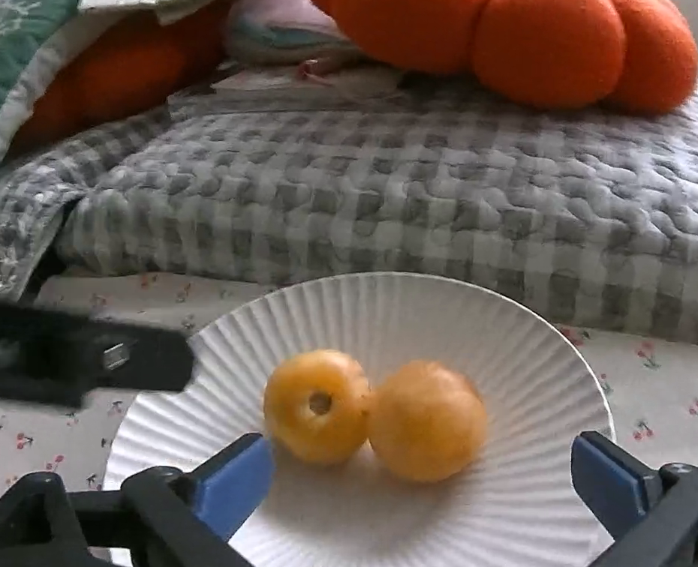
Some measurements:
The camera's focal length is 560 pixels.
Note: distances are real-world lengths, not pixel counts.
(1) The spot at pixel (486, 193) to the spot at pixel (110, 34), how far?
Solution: From the spot at pixel (486, 193) to the spot at pixel (110, 34) it is 48.4 centimeters.
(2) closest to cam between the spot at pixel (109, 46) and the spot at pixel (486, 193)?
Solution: Comparing the spot at pixel (109, 46) and the spot at pixel (486, 193), the smaller distance from the camera belongs to the spot at pixel (486, 193).
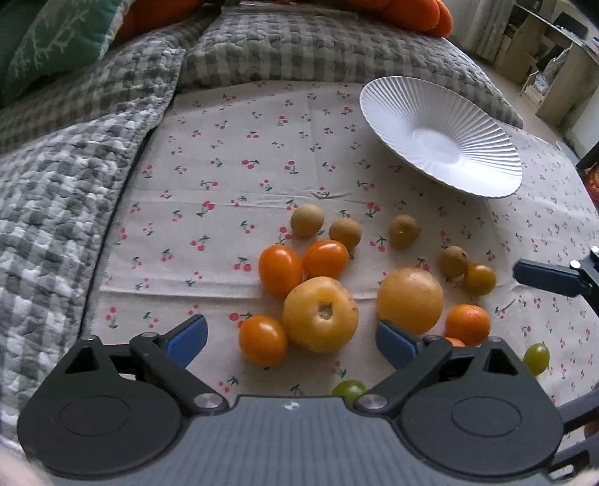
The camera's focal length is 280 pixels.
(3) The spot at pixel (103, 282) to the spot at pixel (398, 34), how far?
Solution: From the spot at pixel (103, 282) to the spot at pixel (398, 34) it is 55.6 centimeters.
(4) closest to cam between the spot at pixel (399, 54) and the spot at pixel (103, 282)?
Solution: Comparing the spot at pixel (399, 54) and the spot at pixel (103, 282), the smaller distance from the camera belongs to the spot at pixel (103, 282).
